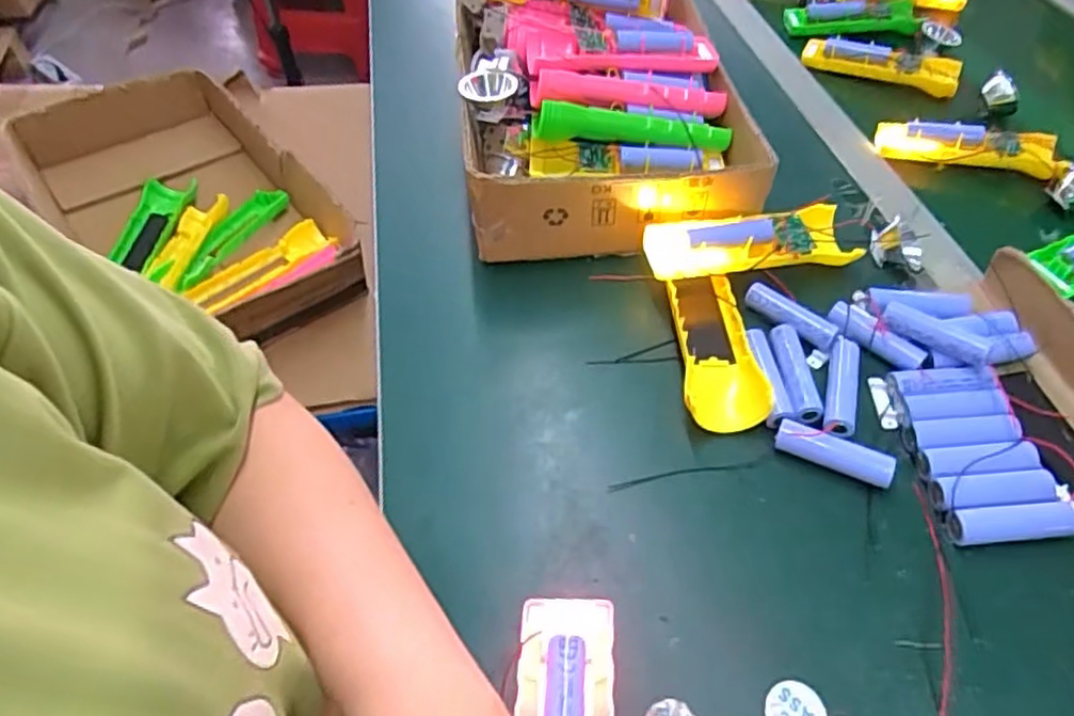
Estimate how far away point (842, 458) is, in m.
0.395
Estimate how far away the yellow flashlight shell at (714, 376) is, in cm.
45.7
